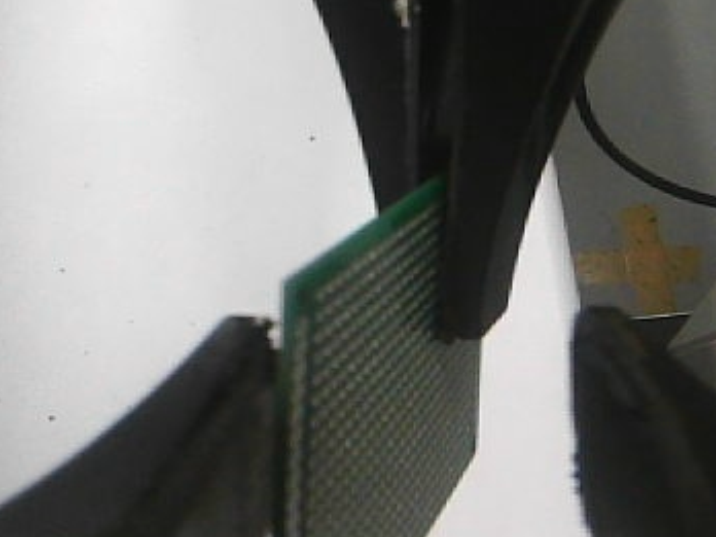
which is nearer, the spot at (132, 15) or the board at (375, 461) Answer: The board at (375, 461).
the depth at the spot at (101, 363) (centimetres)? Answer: 32.8 centimetres.
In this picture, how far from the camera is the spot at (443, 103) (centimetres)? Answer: 14.5 centimetres.
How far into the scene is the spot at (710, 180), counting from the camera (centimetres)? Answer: 122.3 centimetres.
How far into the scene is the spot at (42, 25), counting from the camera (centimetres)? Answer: 37.8 centimetres.
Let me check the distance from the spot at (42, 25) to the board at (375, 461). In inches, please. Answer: 11.5 inches.
